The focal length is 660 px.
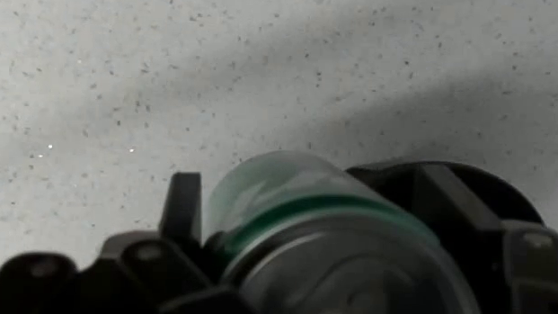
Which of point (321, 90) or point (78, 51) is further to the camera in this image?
point (321, 90)

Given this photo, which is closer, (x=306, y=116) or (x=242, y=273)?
(x=242, y=273)

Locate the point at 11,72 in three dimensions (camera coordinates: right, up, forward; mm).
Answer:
(-131, 42, 308)

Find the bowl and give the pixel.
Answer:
(390,181)

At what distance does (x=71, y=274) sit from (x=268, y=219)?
4.6 centimetres

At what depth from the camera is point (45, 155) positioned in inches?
12.71

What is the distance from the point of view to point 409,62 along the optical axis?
1.151 ft

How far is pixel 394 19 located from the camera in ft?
1.125

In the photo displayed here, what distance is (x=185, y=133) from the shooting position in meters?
0.336

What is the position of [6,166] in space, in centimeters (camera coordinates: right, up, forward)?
(-13.8, -0.5, 32.0)

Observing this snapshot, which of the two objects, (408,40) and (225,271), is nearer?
(225,271)

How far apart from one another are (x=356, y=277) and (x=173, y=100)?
0.684 feet

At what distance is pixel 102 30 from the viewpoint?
1.027ft

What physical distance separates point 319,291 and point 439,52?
0.787ft

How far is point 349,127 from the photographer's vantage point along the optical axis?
1.161 ft

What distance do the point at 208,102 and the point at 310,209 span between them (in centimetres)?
20.0

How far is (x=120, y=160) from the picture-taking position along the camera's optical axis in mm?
332

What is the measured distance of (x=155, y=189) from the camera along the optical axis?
1.116 ft
